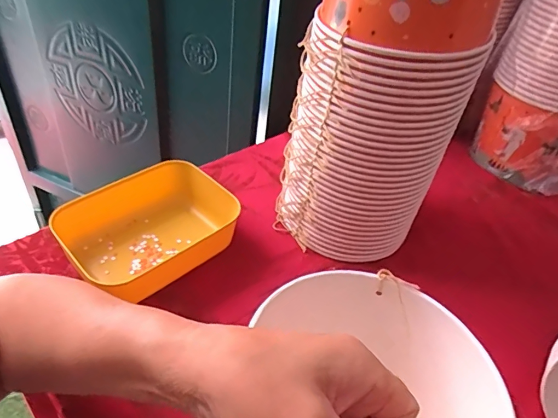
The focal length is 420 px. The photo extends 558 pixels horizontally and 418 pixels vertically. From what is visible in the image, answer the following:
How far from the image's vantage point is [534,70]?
1.924 feet

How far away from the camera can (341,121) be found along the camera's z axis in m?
0.416

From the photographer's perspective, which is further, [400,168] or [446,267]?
[446,267]

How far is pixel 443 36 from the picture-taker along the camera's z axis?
14.03 inches

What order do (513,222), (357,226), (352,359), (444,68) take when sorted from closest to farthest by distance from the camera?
1. (352,359)
2. (444,68)
3. (357,226)
4. (513,222)

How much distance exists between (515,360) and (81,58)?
2.955 ft

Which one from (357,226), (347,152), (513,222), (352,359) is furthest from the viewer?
(513,222)

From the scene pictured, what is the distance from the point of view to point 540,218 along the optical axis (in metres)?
0.637

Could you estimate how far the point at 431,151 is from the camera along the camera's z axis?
1.532ft

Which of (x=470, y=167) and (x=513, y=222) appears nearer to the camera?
(x=513, y=222)

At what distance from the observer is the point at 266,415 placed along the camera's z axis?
178 millimetres

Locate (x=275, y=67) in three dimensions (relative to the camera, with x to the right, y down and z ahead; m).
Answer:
(-0.007, -0.241, 0.712)

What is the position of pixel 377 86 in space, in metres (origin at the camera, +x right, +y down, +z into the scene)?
(0.087, -0.111, 0.389)

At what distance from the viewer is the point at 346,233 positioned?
510 millimetres

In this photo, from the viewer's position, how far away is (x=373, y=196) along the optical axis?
1.591 ft

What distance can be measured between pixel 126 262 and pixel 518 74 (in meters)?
0.576

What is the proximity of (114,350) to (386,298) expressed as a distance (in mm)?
208

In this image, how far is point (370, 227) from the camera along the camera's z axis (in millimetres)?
510

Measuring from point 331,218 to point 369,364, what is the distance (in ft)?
0.974

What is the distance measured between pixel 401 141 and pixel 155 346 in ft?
1.101

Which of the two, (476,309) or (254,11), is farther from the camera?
(254,11)

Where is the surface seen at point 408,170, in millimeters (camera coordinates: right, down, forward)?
(140, -42, 476)

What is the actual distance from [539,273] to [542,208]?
0.140 m
